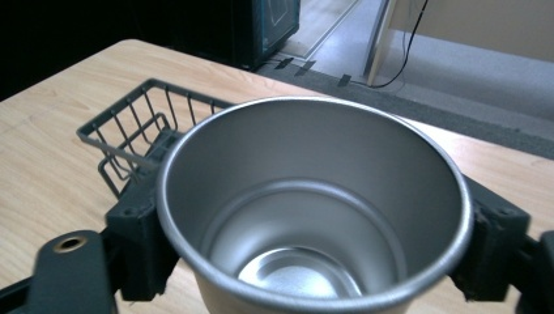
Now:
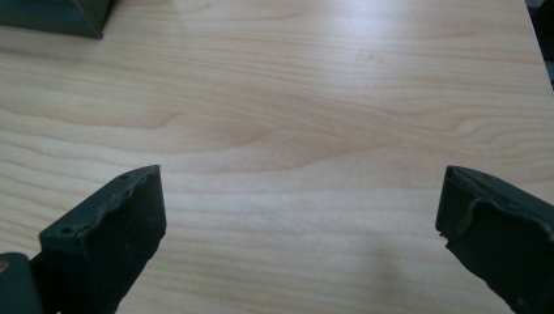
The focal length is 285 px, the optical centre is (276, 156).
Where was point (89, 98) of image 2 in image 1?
out of view
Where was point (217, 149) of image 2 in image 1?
out of view
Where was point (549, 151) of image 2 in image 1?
out of view
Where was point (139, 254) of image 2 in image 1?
on the gripper
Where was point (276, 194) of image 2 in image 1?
out of view
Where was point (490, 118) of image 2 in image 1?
out of view
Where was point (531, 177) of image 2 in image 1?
out of view
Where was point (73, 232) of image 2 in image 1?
on the gripper
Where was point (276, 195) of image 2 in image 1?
out of view
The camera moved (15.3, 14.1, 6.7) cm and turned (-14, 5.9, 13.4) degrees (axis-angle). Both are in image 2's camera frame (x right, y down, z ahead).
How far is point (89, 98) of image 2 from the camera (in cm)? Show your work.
Match in image 1: out of view, so can't triangulate
Depth ≈ 16.7 cm
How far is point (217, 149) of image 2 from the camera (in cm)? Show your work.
Match in image 1: out of view, so can't triangulate
Depth ≈ 14.7 cm
